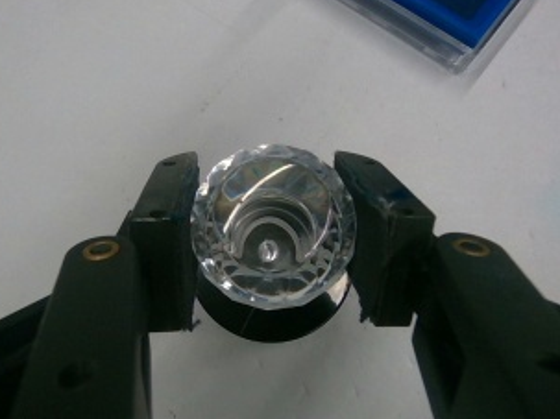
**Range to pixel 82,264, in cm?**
Approximately 6.9 centimeters.

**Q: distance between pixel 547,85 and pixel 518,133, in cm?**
Around 2.5 centimeters, point to point.

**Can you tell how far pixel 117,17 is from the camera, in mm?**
172 millimeters, roughly.

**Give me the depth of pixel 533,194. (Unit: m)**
Looks like 0.158 meters.

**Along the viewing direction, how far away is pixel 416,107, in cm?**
About 16.5 centimeters from the camera.

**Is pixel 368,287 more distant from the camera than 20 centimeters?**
nope

